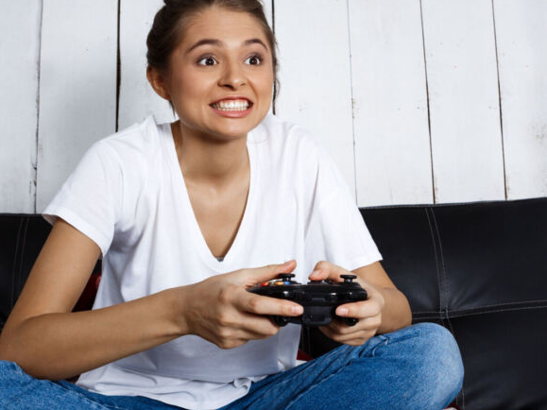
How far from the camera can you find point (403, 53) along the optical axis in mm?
1912

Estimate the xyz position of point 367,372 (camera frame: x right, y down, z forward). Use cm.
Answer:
(13, 23, 96)

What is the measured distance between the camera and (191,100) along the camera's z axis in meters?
1.21

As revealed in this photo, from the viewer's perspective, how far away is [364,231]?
1.28 metres

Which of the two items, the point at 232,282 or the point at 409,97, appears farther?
the point at 409,97

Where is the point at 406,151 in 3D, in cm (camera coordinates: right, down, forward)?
(36, -14, 188)

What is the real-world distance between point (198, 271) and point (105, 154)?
0.81ft

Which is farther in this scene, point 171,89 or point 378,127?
point 378,127

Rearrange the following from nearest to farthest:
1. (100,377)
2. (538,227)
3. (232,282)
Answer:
1. (232,282)
2. (100,377)
3. (538,227)

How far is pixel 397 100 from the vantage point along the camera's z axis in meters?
1.89

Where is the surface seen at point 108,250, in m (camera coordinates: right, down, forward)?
(-0.29, 0.08, 1.24)

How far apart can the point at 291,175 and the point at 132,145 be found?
0.29 m

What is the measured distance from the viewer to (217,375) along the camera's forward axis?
1.13 metres

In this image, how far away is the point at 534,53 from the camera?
1945 millimetres

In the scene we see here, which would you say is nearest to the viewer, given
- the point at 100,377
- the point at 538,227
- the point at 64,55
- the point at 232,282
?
the point at 232,282

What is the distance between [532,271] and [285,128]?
0.61 m

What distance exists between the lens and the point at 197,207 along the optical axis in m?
1.25

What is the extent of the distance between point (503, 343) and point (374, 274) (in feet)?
1.22

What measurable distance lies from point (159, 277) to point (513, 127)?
46.5 inches

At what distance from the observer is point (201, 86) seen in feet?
3.94

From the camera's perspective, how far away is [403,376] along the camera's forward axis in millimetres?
955

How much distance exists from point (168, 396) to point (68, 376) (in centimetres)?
17
